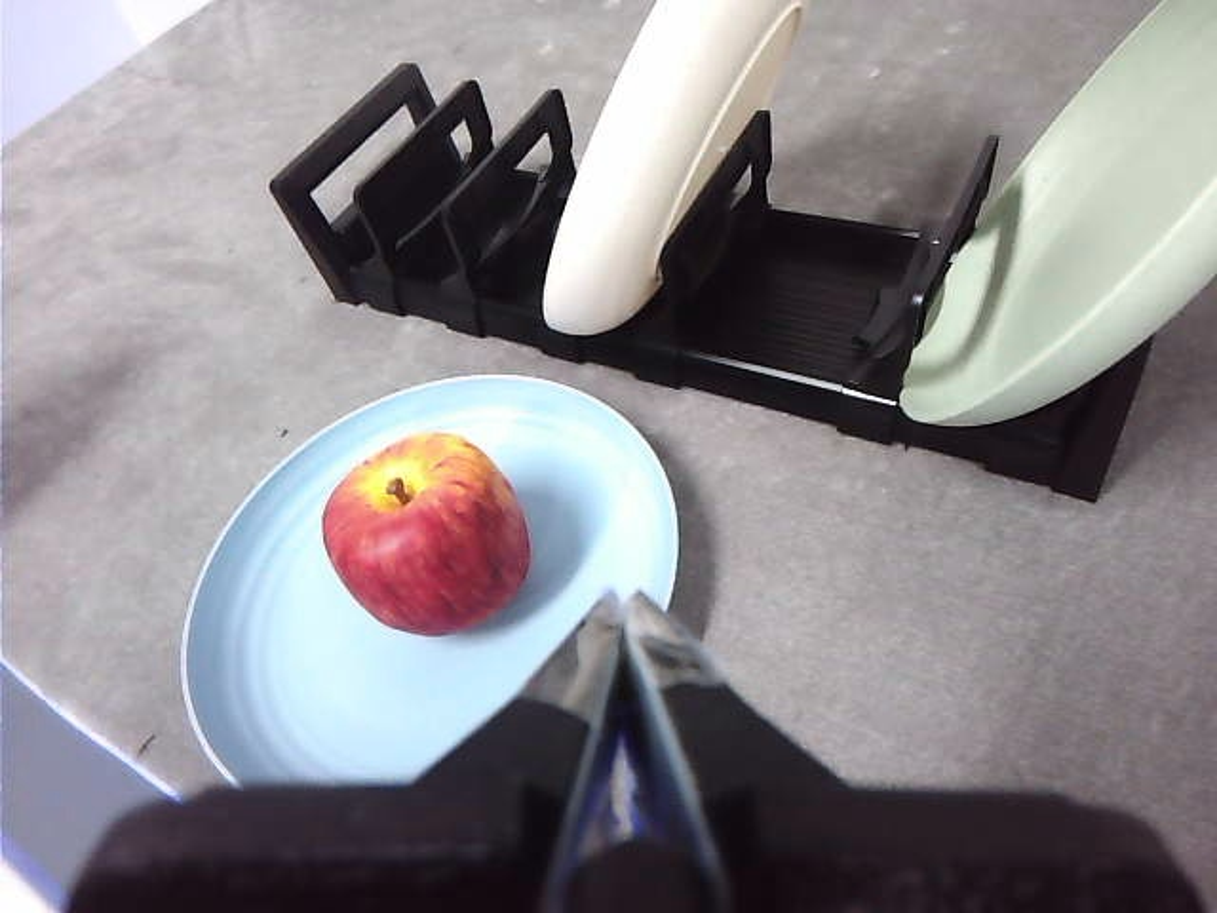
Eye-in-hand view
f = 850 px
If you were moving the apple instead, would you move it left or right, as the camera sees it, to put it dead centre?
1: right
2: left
1: right
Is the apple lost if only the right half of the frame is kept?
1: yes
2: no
1: yes
